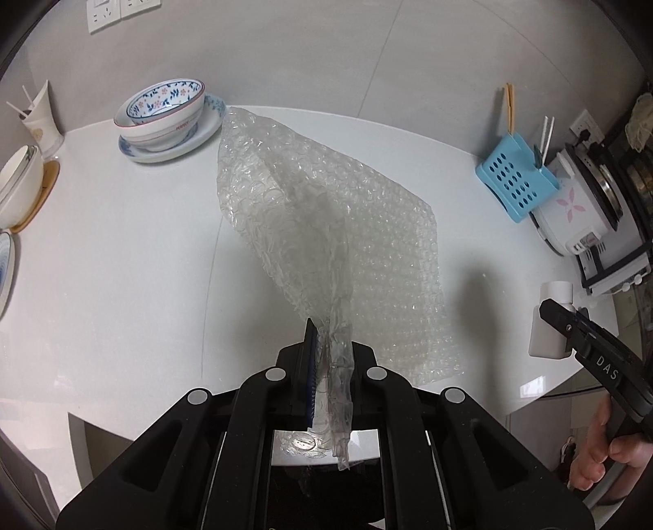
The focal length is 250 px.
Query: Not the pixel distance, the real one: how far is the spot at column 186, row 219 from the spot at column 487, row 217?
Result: 20.1 inches
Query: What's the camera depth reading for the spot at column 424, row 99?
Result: 14.9 inches
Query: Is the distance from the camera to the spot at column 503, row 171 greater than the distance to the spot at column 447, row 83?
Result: yes
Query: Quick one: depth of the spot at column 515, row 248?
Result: 15.5 inches
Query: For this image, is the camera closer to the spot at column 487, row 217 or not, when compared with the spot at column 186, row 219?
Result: no
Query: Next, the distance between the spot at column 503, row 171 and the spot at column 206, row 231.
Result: 22.1 inches
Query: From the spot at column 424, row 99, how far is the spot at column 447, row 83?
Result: 2.4 inches
